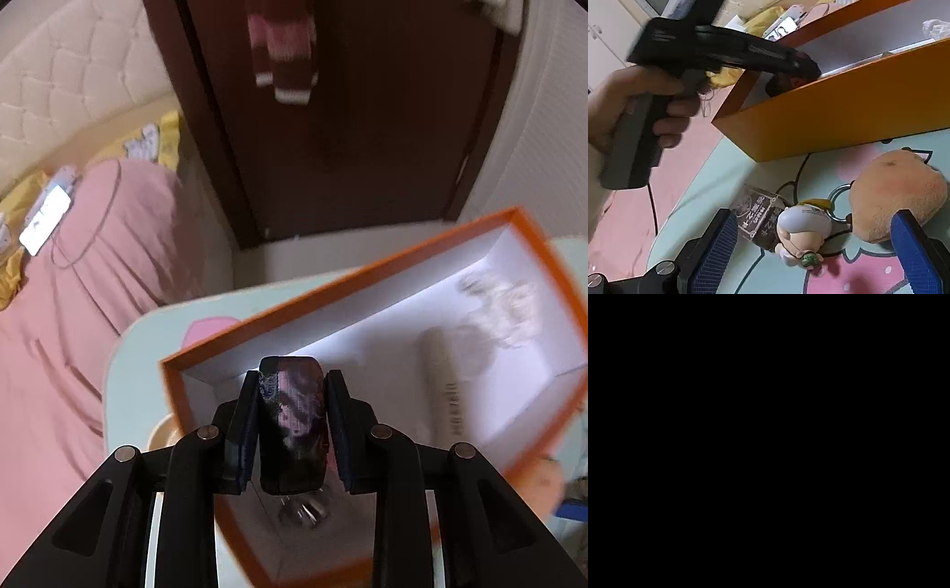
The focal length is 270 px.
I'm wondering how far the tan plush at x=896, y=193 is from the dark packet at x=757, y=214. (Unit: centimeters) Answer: Approximately 11 centimeters
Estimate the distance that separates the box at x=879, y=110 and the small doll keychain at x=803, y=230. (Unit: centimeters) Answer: Approximately 9 centimeters
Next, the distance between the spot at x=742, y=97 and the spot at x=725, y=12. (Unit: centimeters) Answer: Approximately 108 centimeters
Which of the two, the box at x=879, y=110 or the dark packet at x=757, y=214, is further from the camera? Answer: The dark packet
